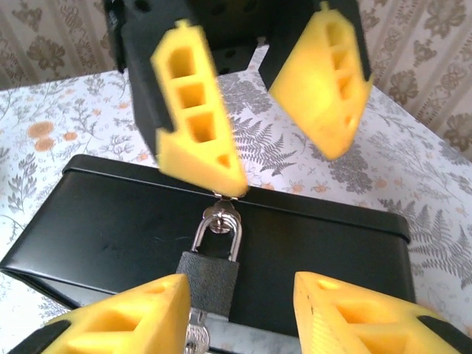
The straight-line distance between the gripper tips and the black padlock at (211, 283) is 5.7cm.
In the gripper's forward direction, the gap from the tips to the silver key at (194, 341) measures 2.2cm.
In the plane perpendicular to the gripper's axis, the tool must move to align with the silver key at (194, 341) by 2.2cm to the left and 5.8cm down.
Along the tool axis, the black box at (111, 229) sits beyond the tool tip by 7.4cm.
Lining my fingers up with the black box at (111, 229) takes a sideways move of 7.7cm to the left.
